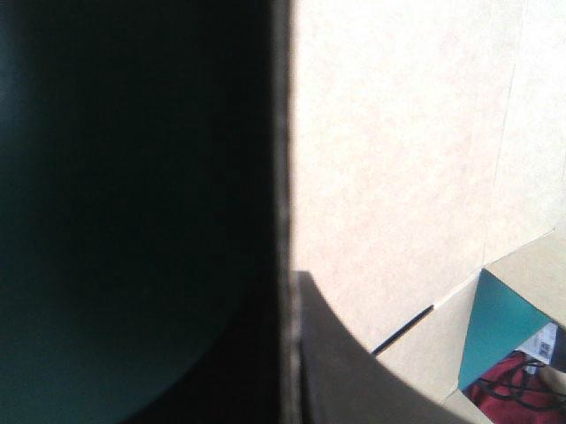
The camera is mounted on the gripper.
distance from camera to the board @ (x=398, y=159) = 8.1 inches
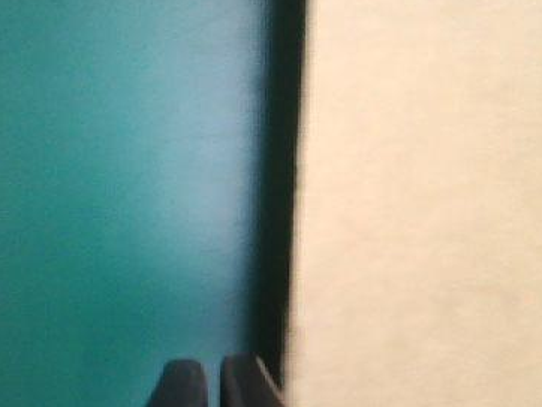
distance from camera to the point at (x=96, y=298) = 8.0 inches
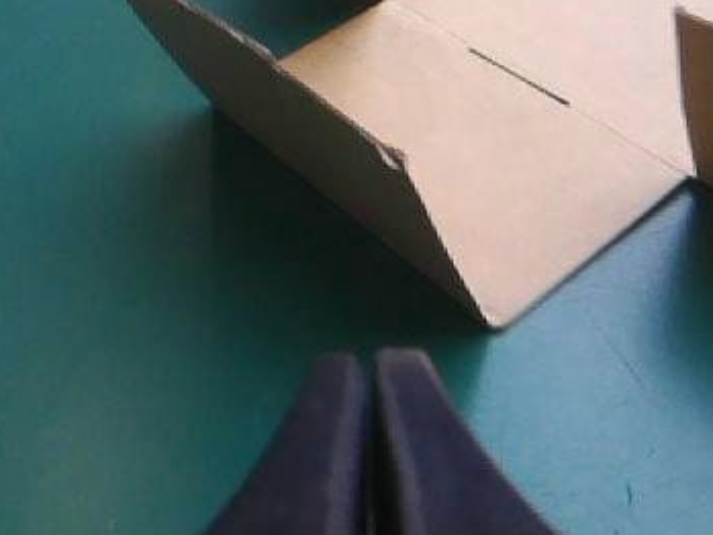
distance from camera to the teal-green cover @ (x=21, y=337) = 14.3 inches
